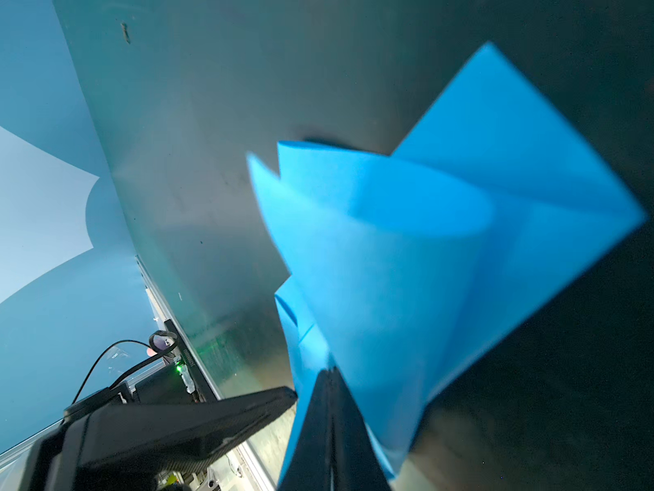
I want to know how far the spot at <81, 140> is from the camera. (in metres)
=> 0.459 m
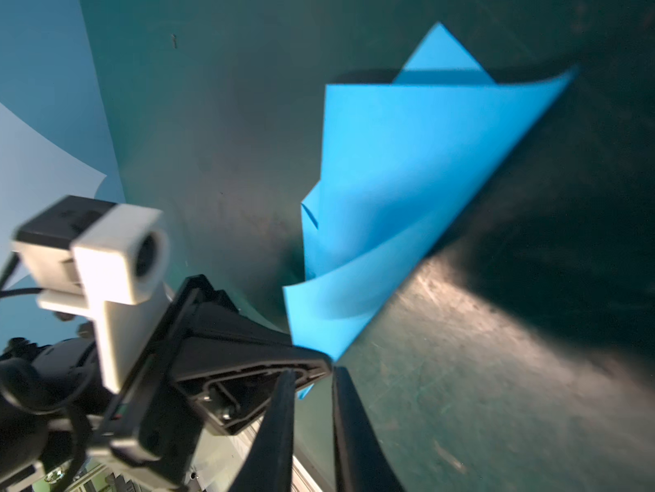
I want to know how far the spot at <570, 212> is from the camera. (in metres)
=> 0.085 m
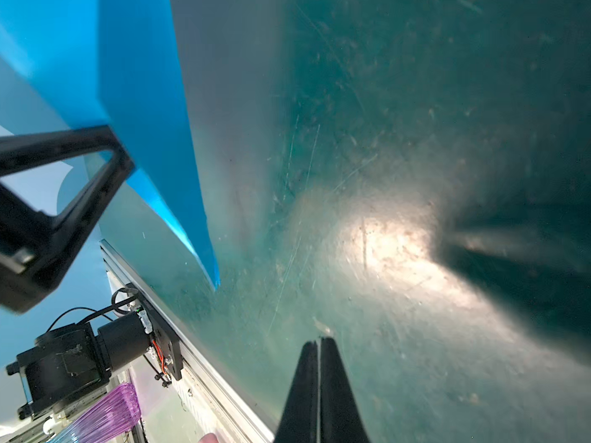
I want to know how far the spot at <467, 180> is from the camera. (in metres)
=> 0.093 m
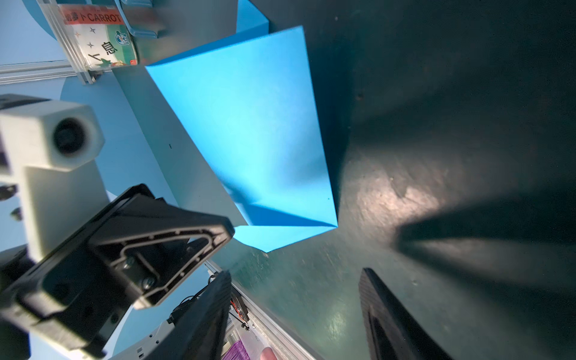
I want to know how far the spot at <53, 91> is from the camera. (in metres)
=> 0.661 m
